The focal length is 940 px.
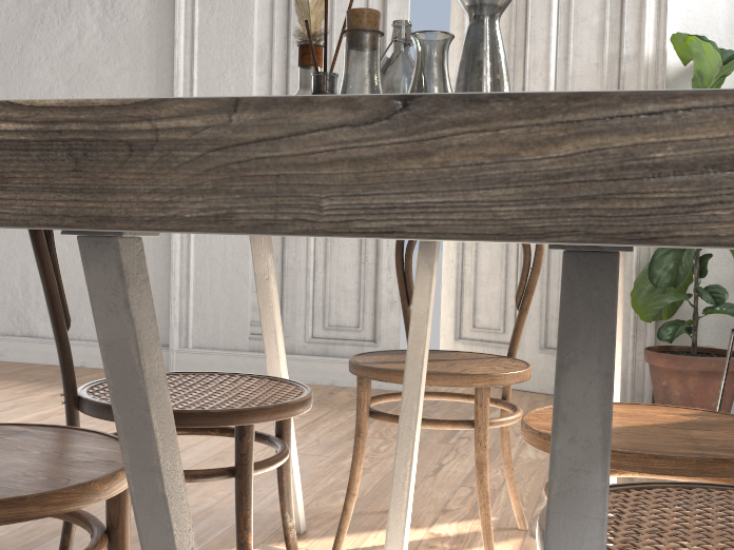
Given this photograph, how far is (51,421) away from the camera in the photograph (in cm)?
356

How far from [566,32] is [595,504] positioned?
13.6ft

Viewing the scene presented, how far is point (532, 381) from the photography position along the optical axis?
4560 millimetres

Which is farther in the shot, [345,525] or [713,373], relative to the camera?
[713,373]

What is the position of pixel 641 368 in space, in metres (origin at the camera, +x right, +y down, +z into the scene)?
(1.24, 0.42, 4.22)

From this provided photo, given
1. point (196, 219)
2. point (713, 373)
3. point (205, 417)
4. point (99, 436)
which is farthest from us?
point (713, 373)

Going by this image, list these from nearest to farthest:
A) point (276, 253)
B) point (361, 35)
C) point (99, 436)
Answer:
point (361, 35) → point (99, 436) → point (276, 253)

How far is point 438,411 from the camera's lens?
4.00 m

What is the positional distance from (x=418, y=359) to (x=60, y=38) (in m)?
3.85

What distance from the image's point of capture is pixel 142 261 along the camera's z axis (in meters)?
0.76

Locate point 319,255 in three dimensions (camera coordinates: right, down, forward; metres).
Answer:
(-0.24, -0.10, 4.66)

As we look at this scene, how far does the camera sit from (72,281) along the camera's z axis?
500 cm

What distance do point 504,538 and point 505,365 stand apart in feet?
1.50

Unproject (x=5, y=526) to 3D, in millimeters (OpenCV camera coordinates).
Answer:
(-898, 625, 2313)

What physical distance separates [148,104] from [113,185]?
20 millimetres

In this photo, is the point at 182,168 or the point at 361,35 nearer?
the point at 182,168

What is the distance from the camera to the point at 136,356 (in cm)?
77

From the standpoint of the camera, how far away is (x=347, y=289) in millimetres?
4631

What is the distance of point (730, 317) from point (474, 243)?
128 cm

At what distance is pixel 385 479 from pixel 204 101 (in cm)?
274

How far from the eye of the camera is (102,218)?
0.69 ft

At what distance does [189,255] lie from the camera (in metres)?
4.80

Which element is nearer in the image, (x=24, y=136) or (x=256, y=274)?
(x=24, y=136)
